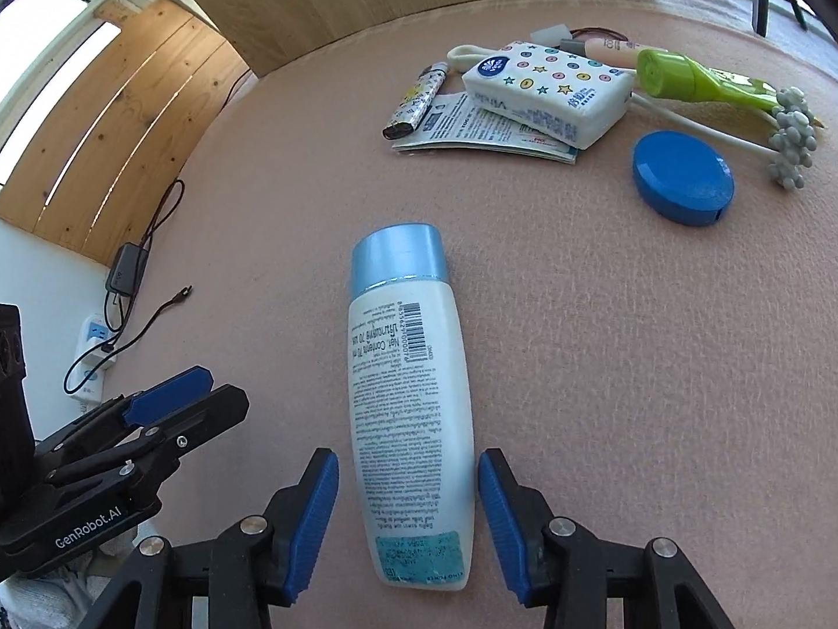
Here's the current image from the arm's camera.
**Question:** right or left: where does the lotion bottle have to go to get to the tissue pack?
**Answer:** right

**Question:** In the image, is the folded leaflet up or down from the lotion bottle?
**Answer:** up

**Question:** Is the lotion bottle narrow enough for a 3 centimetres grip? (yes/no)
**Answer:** No

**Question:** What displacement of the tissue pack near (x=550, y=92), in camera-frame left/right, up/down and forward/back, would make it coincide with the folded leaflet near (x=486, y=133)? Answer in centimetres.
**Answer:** 2.2 to the left, 0.0 down, 4.0 forward

